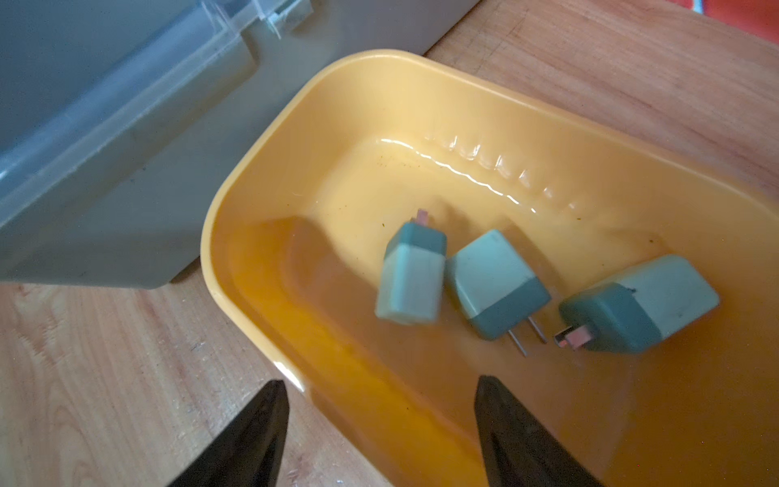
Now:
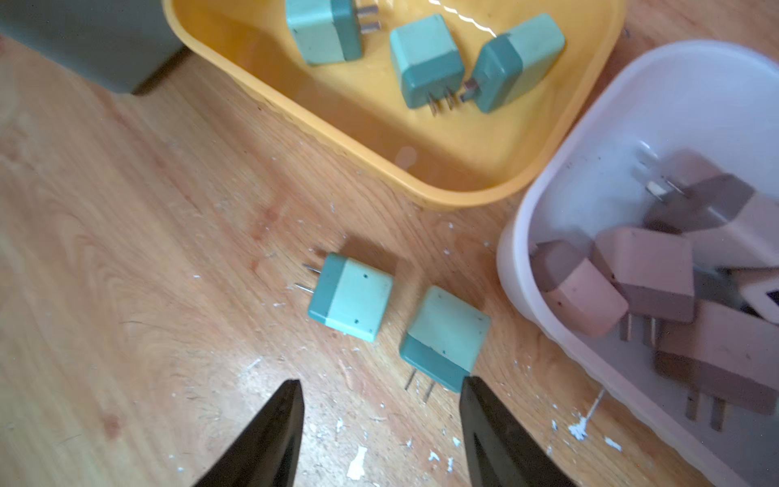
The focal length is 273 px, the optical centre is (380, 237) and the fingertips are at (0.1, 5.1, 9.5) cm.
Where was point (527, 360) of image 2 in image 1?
out of view
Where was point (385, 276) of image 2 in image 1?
out of view
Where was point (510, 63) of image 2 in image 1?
[642, 335]
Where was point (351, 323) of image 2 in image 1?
out of view
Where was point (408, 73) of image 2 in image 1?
[480, 317]
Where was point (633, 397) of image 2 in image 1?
out of view
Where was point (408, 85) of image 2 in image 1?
[482, 328]
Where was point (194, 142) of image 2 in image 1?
[221, 346]
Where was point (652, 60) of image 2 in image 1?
out of view
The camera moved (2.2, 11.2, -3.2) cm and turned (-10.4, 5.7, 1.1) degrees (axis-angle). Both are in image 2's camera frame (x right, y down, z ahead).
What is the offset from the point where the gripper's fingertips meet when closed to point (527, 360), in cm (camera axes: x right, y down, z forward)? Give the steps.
Match in image 1: out of view, so can't triangulate
Depth by eye ≈ 17.8 cm
Right of the camera ≈ 9.6 cm
Down from the camera ≈ 7.5 cm
From the fingertips = (right, down, depth) − fingertips = (9.6, 7.5, 17.8) − (0.1, 5.1, 9.5) = (9.5, 2.4, 8.3) cm
Would closing now pinch that exact spot? no
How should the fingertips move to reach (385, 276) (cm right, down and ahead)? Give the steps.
Match in image 1: out of view, so can't triangulate
Depth by eye ≈ 16.9 cm
Right of the camera = (x − centre x) × depth / focal length = (385 − 380) × 16.9 / 273 = 0.3 cm
Down from the camera = (y − centre y) × depth / focal length = (276 − 237) × 16.9 / 273 = 2.4 cm
From the fingertips = (right, down, depth) − fingertips = (0.3, 2.4, 16.9) − (0.1, 5.1, 9.5) = (0.2, -2.7, 7.4) cm
Would closing now pinch that exact spot? no
